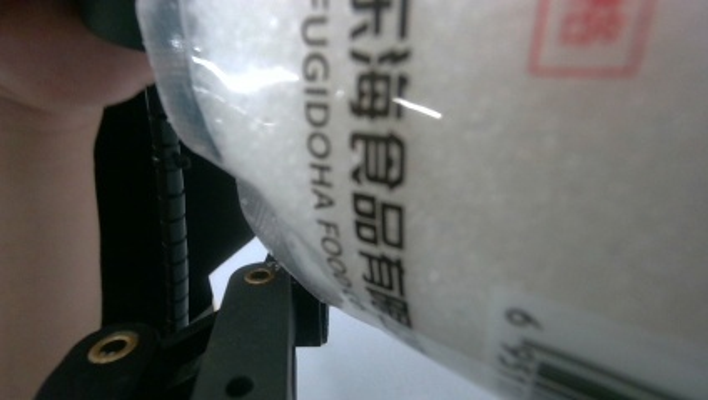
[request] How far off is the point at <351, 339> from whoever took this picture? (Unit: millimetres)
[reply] 271 mm
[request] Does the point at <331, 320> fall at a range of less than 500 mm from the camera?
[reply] yes
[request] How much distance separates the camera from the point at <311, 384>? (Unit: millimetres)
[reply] 264 mm
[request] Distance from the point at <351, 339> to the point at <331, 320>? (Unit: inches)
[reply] 1.1 in
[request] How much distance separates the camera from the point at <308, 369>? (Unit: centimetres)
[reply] 27.3 cm
